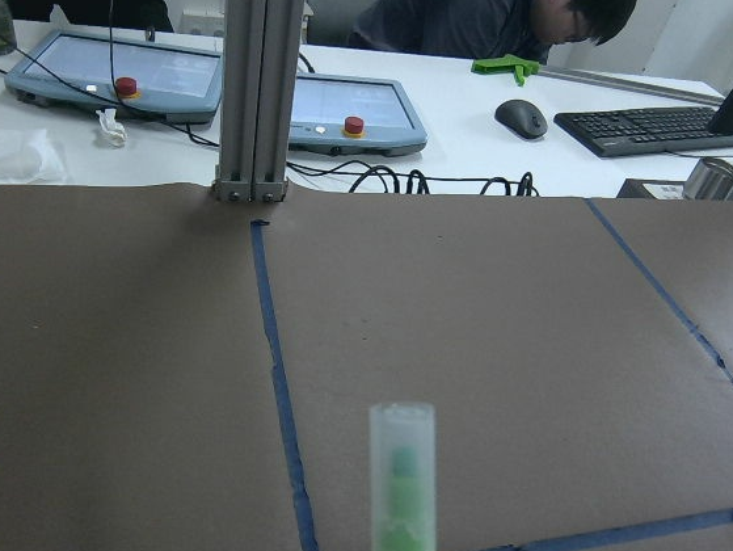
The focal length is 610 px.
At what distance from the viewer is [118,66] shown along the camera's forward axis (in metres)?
0.949

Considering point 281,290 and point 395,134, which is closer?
point 281,290

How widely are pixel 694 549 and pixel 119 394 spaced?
39.6cm

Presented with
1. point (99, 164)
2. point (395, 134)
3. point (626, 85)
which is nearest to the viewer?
point (99, 164)

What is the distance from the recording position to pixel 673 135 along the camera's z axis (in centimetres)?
116.8

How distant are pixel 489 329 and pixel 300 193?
24.4 centimetres

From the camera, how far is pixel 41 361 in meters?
0.420

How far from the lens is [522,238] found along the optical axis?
25.61 inches

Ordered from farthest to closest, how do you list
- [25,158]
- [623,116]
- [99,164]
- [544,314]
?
1. [623,116]
2. [99,164]
3. [25,158]
4. [544,314]

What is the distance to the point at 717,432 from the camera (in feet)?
1.586

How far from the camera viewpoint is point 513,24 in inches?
56.24

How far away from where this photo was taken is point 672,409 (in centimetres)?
49.3

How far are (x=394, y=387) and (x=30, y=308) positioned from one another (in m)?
0.279

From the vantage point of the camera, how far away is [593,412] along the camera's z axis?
47.7 cm

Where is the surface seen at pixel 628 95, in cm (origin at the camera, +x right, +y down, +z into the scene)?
(57.8, -39.8, 136.0)

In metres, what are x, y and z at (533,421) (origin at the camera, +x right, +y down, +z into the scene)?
(0.126, 0.110, 0.459)

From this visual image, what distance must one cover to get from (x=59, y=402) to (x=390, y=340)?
9.64 inches

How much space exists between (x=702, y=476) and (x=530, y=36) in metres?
1.256

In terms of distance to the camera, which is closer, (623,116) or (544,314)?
(544,314)

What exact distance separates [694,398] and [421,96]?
2.608 ft

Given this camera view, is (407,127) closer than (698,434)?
No

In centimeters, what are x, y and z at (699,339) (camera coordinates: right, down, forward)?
(31.2, 6.0, 57.2)

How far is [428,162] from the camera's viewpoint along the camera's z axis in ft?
3.140
